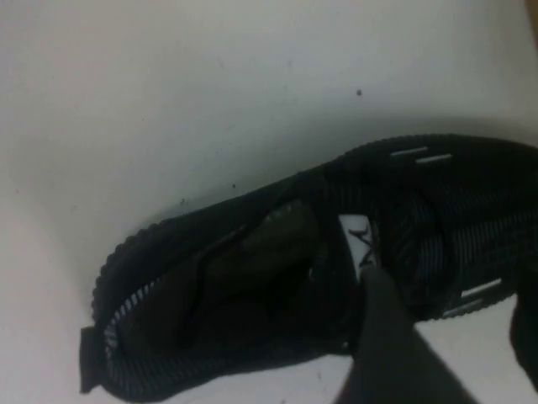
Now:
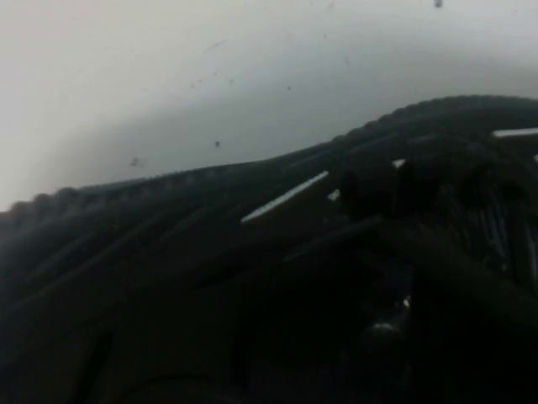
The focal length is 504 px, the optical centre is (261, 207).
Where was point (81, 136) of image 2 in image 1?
[151, 190]
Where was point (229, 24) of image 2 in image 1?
[237, 118]
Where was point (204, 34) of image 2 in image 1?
[223, 124]
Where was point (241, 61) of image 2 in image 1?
[246, 138]
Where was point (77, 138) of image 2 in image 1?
[149, 191]
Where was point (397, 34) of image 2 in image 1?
[337, 116]
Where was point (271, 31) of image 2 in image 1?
[263, 120]
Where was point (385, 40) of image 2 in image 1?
[330, 120]
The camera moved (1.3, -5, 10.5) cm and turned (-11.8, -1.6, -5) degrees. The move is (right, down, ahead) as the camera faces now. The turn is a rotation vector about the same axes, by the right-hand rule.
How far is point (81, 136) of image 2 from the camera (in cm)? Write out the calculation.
In image 1: (151, 190)
Lens distortion: small
Without the rotation = (151, 190) rotated by (11.8, 1.6, 5) degrees = (169, 75)
Disparity in x = 169 - 81 = 88 px
Pixels from centre = 169 - 261 = -92 px
Depth = (focal length * move right - pixels from centre * move ahead) / disparity = (504 * 1.3 - (-92) * 10.5) / 88 = (655.2 - (-966)) / 88 = 1621.2 / 88 = 18.4 cm
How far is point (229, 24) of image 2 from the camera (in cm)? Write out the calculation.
In image 1: (237, 118)
Lens distortion: small
Without the rotation = (237, 118) rotated by (11.8, 1.6, 5) degrees = (263, 4)
Disparity in x = 263 - 229 = 34 px
Pixels from centre = 263 - 261 = 2 px
Depth = (focal length * move right - pixels from centre * move ahead) / disparity = (504 * 1.3 - 2 * 10.5) / 34 = (655.2 - 21) / 34 = 634.2 / 34 = 18.7 cm
